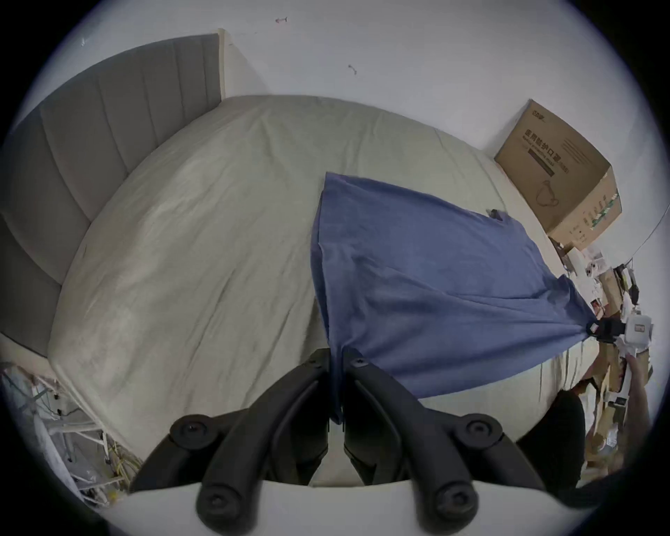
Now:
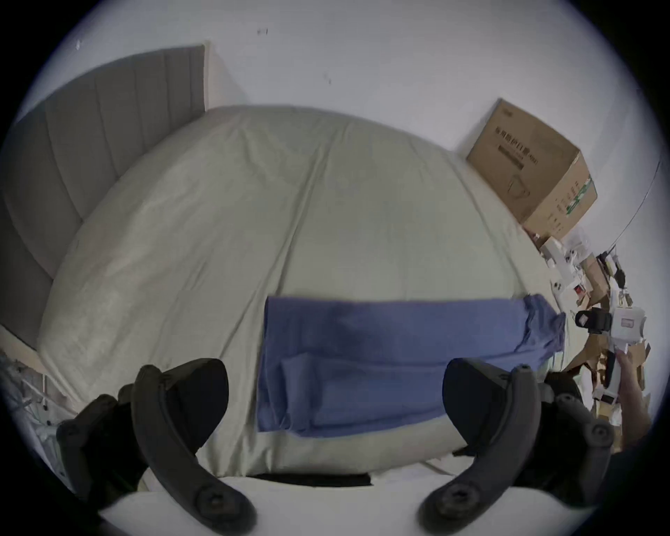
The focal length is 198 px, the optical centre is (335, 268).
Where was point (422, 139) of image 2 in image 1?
[450, 136]
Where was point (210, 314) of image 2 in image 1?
[236, 343]
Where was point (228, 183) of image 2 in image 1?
[250, 184]
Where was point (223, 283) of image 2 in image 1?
[249, 306]
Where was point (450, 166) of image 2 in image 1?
[480, 168]
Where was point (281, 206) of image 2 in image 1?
[311, 214]
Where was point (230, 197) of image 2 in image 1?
[253, 201]
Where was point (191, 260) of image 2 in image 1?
[211, 277]
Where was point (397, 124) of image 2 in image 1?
[425, 119]
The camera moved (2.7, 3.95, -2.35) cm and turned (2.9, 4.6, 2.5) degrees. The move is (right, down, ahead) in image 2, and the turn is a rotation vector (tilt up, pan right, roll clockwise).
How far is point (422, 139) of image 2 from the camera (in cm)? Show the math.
Match in image 1: (450, 136)
Lens distortion: too large to triangulate
Estimated depth ≈ 86.0 cm
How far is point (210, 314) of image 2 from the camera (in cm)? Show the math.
Match in image 1: (236, 343)
Lens distortion: too large to triangulate
Estimated depth ≈ 19.4 cm
